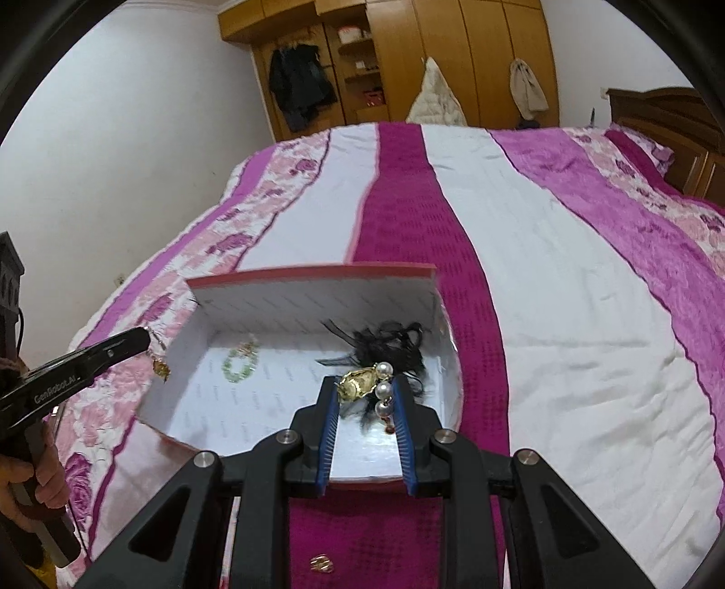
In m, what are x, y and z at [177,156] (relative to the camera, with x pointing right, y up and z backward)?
(-1.352, 1.161, -1.453)

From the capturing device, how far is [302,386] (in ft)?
0.81

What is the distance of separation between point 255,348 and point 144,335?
14.1 cm

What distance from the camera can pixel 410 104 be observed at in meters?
1.84

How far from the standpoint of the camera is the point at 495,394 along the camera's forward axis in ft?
0.67

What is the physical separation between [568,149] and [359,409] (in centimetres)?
118.5

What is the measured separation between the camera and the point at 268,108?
7.789ft

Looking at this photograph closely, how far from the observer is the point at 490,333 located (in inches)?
9.88

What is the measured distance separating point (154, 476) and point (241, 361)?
16.4cm

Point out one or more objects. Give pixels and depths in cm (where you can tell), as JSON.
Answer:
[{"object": "box", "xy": [317, 289], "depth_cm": 25.5}, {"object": "gold brooch", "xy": [358, 385], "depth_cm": 11.5}, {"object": "green bracelet", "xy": [239, 364]}, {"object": "black hair clip", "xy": [390, 349], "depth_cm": 21.4}, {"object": "bedspread", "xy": [567, 316], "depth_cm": 24.2}, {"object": "gold ring", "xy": [321, 563]}]

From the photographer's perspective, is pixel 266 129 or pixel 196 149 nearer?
pixel 196 149

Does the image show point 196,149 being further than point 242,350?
Yes

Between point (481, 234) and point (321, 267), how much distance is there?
0.948 ft

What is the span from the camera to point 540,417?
0.18 m

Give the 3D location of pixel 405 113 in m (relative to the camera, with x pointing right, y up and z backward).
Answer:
(0.369, 1.726, -1.904)

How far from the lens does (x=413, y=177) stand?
71.4 cm

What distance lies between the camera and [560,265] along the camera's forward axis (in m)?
0.31

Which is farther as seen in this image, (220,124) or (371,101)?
(371,101)
